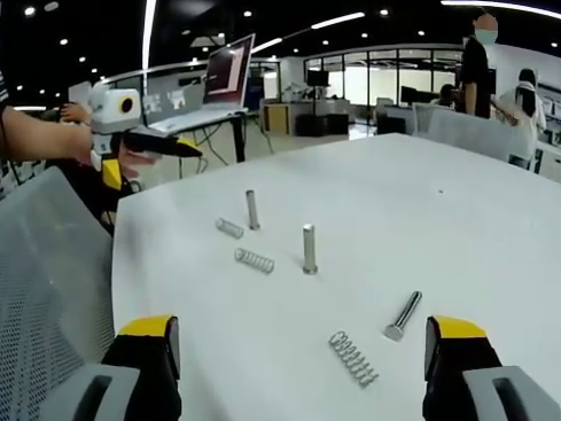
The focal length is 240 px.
Let me know the depth of point [381, 180]. Tell me briefly.
51 cm, roughly.
Find the depth of point [250, 131]. Tell me briefly.
About 526 cm.
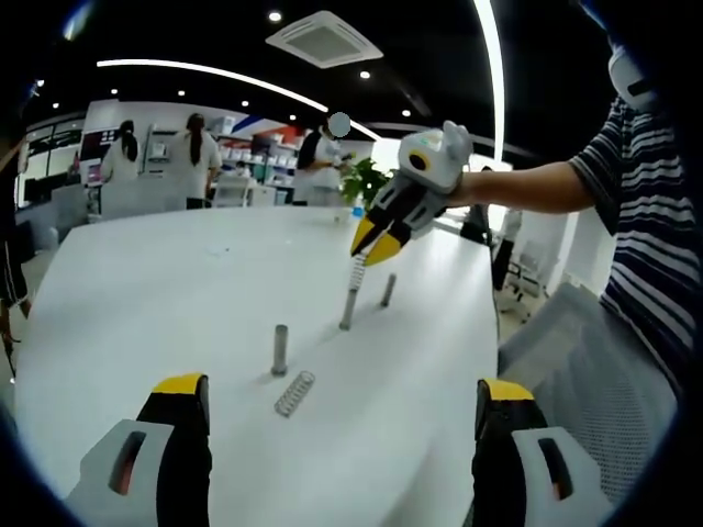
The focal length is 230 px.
Let me know the depth of point [247, 122]. Tell me briefly.
408 cm, roughly.
Find the depth of point [200, 110]. Tell me briefly.
About 316 cm.
